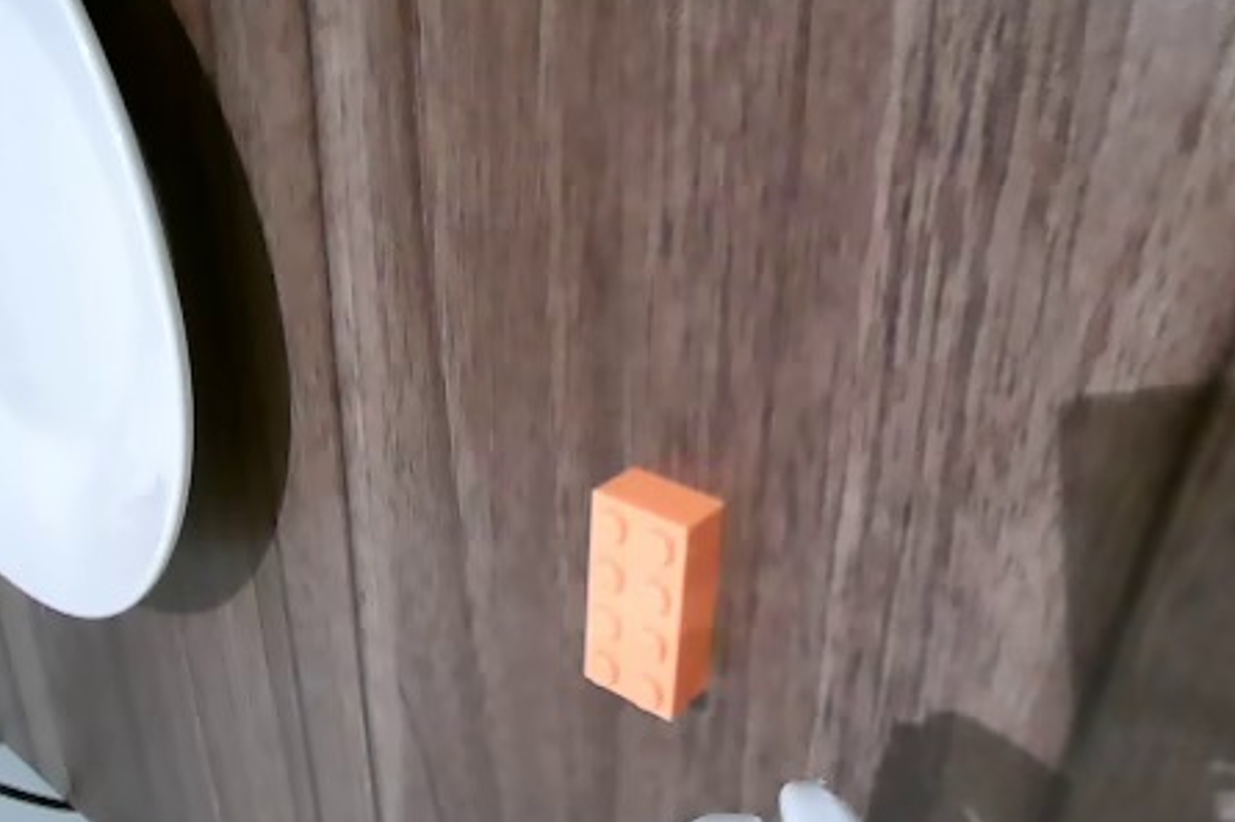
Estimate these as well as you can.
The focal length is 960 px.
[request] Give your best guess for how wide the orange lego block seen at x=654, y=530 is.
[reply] Roughly 1.9 cm.
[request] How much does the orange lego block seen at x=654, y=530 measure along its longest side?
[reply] Roughly 3.4 cm.
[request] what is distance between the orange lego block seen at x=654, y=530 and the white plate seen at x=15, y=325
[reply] Roughly 18.4 cm.
